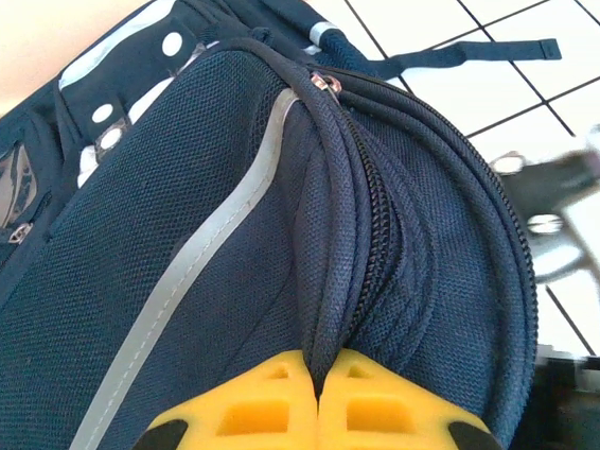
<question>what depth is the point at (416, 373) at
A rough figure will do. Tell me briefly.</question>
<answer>From the lens, the point at (416, 373) is about 9 centimeters away.</answer>
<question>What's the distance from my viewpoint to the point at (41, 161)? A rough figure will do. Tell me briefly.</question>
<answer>The estimated depth of the point at (41, 161) from the camera is 33 centimeters.</answer>
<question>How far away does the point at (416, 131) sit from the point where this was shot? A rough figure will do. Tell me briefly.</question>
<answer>Measured from the camera, the point at (416, 131) is 11 centimeters away.</answer>
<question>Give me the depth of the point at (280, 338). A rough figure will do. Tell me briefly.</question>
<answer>From where the picture was taken, the point at (280, 338) is about 12 centimeters away.</answer>
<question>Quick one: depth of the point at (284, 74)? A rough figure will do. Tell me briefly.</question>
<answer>From the viewpoint of this photo, the point at (284, 74) is 11 centimeters away.</answer>
